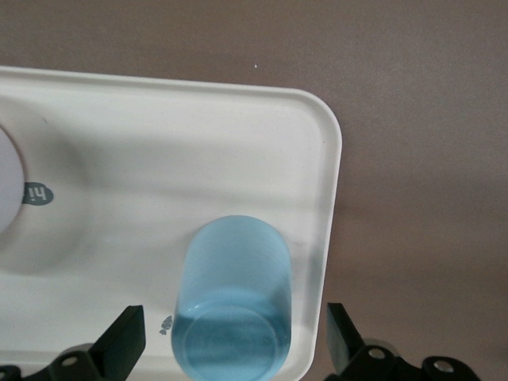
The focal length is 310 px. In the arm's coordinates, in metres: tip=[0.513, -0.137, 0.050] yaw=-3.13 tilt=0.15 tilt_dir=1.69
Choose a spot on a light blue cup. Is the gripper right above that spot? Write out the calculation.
Light blue cup: at (232, 329)
Spot straight below the gripper: (237, 310)
Gap right in the image ≈ 0.000 m
Gap up in the image ≈ 0.014 m (as if seen from straight overhead; perspective puts the point's pixel below the landing spot)
Image right, in the arm's axes = (cos(yaw), sin(yaw)) = (cos(-3.13), sin(-3.13)) = (-1.000, -0.012)
Image up, in the arm's axes = (-sin(yaw), cos(yaw)) = (0.012, -1.000)
Move = gap right * image right + gap up * image up = 0.000 * (-1.000, -0.012) + 0.014 * (0.012, -1.000) = (0.000, -0.014) m
Goal = tip + move = (0.513, -0.137) + (0.000, -0.014) = (0.513, -0.151) m
Length of the move = sqrt(0.000^2 + (-0.014)^2) = 0.014 m
Lined up (within 0.02 m)? 0.014 < 0.02, so yes
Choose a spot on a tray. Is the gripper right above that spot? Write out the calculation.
Tray: at (135, 160)
Spot straight below the gripper: (237, 310)
Gap right in the image ≈ -0.066 m
Gap up in the image ≈ 0.075 m
Image right, in the arm's axes = (cos(yaw), sin(yaw)) = (cos(-3.13), sin(-3.13)) = (-1.000, -0.012)
Image up, in the arm's axes = (-sin(yaw), cos(yaw)) = (0.012, -1.000)
Move = gap right * image right + gap up * image up = -0.066 * (-1.000, -0.012) + 0.075 * (0.012, -1.000) = (0.067, -0.074) m
Goal = tip + move = (0.513, -0.137) + (0.067, -0.074) = (0.580, -0.211) m
Length of the move = sqrt(0.067^2 + (-0.074)^2) = 0.100 m
Lined up (within 0.02 m)? 0.100 >= 0.02, so no
